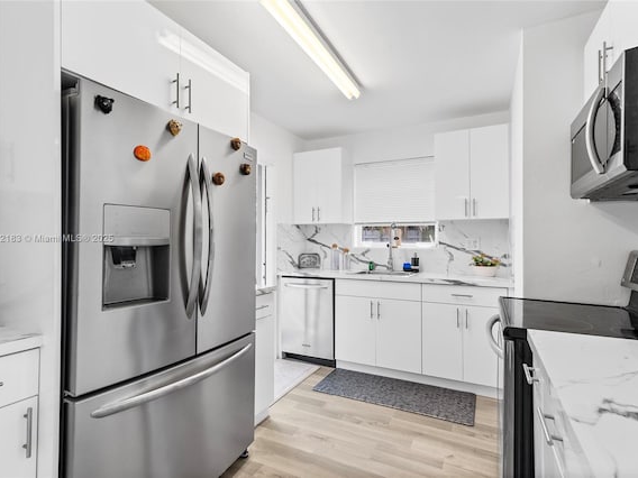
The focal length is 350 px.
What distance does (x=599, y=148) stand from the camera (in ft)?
4.20

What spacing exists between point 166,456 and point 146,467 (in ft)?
0.31

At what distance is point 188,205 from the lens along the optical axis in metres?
1.56

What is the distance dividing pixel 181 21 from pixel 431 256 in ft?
9.52

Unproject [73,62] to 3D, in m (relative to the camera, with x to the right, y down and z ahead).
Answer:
(-0.88, -0.63, 1.27)

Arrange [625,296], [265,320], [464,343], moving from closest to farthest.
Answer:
[625,296] < [265,320] < [464,343]

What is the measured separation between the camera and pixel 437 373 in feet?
9.61

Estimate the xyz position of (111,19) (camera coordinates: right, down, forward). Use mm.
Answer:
(-818, -869, 1399)

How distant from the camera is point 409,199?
3.73 m

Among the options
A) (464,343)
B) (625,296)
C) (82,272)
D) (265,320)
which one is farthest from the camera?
(464,343)

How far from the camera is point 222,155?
5.85ft

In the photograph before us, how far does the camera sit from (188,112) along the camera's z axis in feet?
5.72

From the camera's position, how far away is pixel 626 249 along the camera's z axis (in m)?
1.76

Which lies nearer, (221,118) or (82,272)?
(82,272)

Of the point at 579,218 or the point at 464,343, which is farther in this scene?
the point at 464,343

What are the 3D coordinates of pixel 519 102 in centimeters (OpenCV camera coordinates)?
(126, -86, 215)

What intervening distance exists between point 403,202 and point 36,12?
3186mm

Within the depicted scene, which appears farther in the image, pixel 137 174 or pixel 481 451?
pixel 481 451

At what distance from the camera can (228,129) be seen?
203 cm

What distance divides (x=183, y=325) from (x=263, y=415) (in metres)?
1.20

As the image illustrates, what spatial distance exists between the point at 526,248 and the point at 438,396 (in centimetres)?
148

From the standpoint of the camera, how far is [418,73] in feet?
8.32

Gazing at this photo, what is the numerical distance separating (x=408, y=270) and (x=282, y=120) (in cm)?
203
